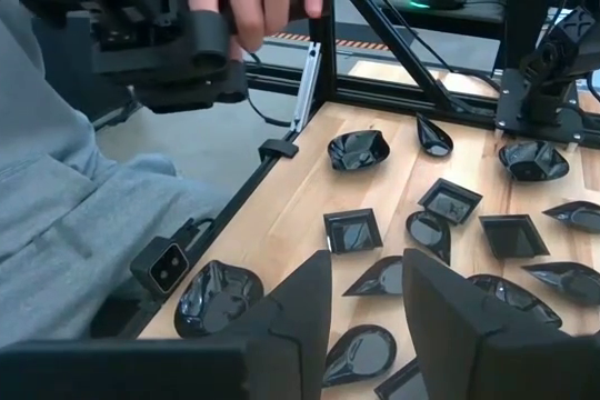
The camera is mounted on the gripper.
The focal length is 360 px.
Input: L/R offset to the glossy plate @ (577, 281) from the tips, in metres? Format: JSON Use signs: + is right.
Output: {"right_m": 0.242}
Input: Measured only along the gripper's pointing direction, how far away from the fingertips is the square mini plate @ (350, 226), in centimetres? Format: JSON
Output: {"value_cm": 30.8}
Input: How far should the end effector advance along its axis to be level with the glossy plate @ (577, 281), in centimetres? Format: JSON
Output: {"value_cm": 22.7}
